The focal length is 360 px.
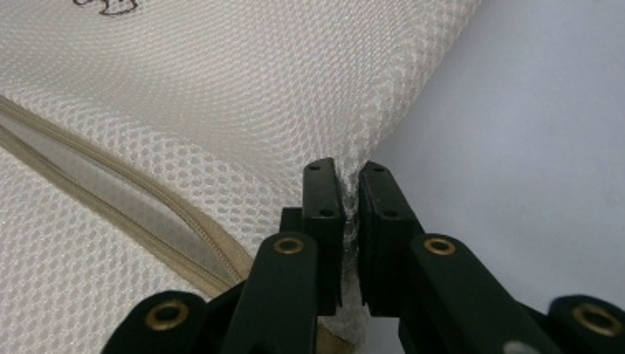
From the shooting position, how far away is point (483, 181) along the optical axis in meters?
0.128

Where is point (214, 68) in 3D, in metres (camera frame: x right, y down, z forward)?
(-0.044, -0.049, 0.162)

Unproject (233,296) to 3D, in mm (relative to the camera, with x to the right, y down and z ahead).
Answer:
(-15, 22, 67)

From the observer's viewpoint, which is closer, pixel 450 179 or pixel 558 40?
pixel 450 179

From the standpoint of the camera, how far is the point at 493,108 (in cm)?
14.1

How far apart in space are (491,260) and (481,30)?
103mm

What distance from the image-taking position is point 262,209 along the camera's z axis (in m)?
0.104

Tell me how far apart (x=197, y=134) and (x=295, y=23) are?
73 mm

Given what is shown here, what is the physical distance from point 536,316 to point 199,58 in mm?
159

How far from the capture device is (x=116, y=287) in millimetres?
102

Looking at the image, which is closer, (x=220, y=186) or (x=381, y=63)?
(x=220, y=186)

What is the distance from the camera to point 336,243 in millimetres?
78

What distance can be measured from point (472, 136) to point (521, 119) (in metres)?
0.021

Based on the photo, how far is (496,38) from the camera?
0.514 feet

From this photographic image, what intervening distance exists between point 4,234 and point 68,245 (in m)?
0.028

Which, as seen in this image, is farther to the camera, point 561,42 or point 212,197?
point 561,42

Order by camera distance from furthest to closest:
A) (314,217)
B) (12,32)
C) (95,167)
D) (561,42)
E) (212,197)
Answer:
(12,32), (561,42), (95,167), (212,197), (314,217)

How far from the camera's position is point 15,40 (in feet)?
0.579

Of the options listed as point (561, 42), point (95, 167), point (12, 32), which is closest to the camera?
point (95, 167)

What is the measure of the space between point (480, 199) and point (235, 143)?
89mm

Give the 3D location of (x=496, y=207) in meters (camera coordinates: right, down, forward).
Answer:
(0.063, 0.011, 0.123)

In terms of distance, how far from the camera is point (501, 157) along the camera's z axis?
0.131 metres

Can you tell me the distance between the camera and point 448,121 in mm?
140
